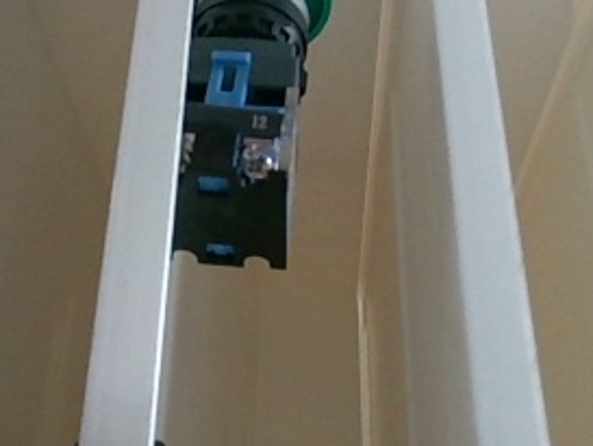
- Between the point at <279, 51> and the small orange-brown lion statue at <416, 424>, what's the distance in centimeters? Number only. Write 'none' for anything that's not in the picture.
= none
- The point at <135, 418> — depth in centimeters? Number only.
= 13.4
